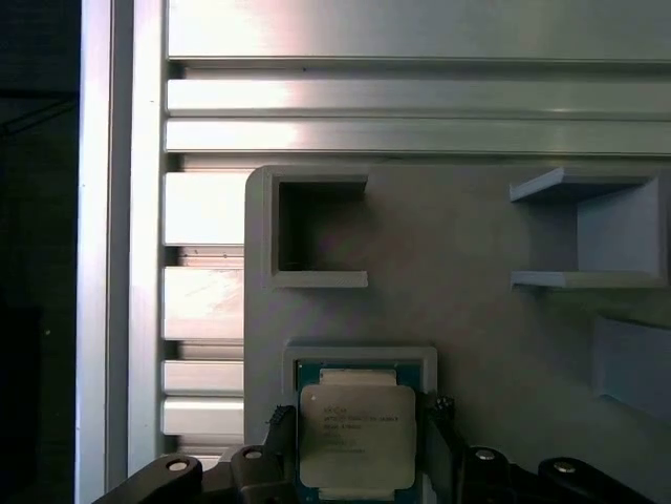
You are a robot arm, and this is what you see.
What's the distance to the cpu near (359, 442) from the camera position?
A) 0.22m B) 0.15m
B)
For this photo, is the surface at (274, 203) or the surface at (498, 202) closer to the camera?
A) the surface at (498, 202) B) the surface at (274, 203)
B)
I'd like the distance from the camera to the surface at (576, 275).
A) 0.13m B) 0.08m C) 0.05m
A)
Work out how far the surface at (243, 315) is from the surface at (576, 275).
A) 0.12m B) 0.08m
A)
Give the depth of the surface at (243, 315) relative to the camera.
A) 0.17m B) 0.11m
A)
